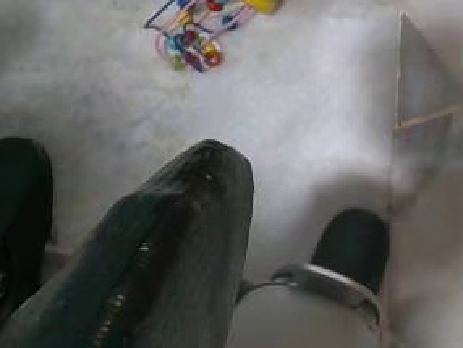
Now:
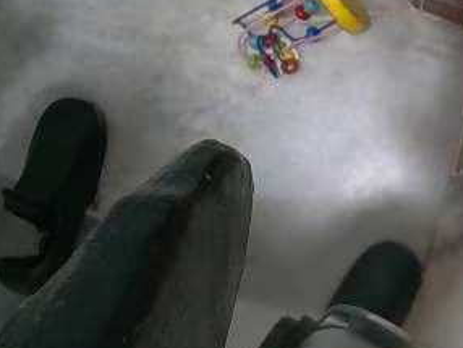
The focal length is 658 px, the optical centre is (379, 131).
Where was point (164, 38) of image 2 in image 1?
[84, 59]
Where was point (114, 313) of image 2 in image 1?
on the gripper
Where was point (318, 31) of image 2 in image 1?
[232, 18]
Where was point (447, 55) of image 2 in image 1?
[365, 15]
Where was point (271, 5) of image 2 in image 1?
[180, 2]
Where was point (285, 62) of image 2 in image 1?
[207, 56]
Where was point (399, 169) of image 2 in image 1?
[343, 135]
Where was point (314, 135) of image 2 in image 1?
[253, 121]
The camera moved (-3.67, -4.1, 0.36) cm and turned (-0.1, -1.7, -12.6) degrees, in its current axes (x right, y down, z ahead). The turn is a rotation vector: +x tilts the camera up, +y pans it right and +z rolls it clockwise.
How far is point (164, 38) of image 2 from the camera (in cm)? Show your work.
Match in image 1: (84, 59)
Lens distortion: small
Without the rotation = (84, 59) rotated by (0.1, 1.7, 12.6) degrees = (129, -1)
Disparity in y = -1 - 38 = -39 px
Pixels from centre = -1 - 131 = -132 px
Depth = (focal length × move down - pixels from centre × move ahead) / disparity = (658 × (-4.1) - (-132) × 0.36) / (-39) = (-2697.8 - (-47.52)) / (-39) = -2650.28 / (-39) = 68.0 cm
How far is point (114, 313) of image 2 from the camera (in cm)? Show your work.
Match in image 1: it moves with the camera, so can't triangulate
Depth by eye ≈ 6.0 cm
